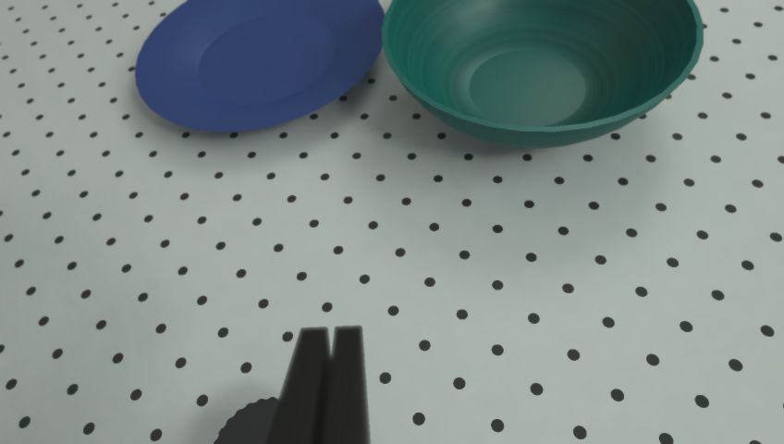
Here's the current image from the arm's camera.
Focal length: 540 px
fingertip-to-bowl near (541, 63) distance: 281 mm.
the plate near (255, 60) distance from fingertips: 308 mm.
required TCP move to reach point (106, 401): Left 114 mm, down 113 mm and forward 108 mm.
